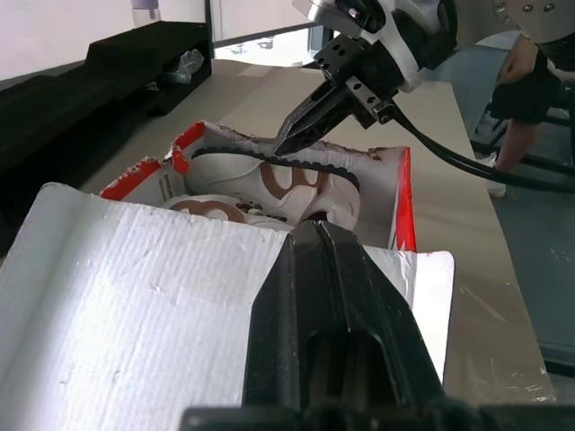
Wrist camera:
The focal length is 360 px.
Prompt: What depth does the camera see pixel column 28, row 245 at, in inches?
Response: 6.2 inches

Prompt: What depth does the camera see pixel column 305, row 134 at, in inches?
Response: 10.2 inches

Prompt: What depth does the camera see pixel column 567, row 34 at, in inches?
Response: 8.5 inches

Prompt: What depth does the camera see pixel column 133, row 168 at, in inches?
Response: 9.2 inches

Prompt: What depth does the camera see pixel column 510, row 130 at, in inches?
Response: 44.3 inches

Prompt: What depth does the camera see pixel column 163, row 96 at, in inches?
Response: 20.4 inches

